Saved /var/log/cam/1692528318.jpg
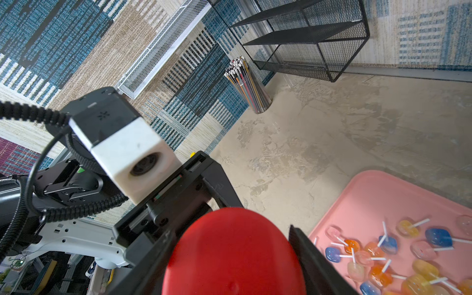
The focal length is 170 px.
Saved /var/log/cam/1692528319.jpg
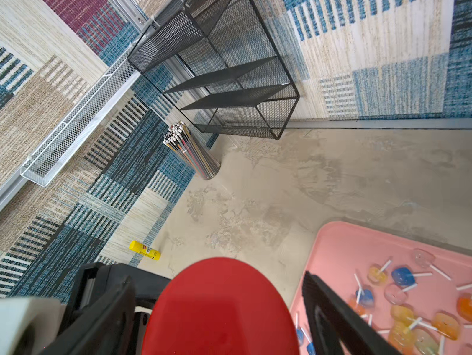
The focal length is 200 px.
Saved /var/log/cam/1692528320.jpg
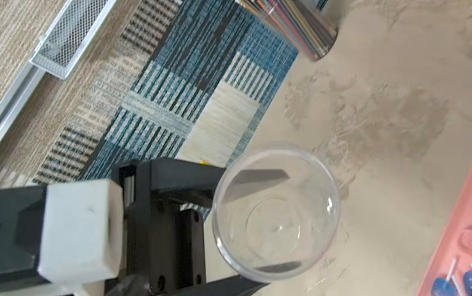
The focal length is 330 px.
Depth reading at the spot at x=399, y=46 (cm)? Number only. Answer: 44.9
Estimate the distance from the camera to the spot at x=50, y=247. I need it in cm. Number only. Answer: 13.5
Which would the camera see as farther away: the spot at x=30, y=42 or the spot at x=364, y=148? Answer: spot at x=30, y=42
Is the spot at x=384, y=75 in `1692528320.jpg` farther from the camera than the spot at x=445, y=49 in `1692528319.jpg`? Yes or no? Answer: yes
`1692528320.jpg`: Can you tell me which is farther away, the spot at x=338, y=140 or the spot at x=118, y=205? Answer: spot at x=338, y=140
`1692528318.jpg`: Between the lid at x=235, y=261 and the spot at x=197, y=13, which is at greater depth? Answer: spot at x=197, y=13
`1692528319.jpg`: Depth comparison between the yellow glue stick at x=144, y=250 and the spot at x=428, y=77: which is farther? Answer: yellow glue stick at x=144, y=250
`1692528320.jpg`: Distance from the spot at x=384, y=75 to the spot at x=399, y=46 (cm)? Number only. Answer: 4.8
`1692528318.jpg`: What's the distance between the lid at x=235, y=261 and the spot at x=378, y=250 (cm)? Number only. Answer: 30.0
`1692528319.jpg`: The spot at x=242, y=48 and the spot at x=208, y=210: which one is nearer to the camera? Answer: spot at x=242, y=48
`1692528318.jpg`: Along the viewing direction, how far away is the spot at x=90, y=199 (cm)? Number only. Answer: 20.1
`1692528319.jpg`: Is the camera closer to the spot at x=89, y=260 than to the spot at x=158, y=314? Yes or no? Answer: no
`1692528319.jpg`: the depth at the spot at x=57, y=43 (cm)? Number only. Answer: 47.2
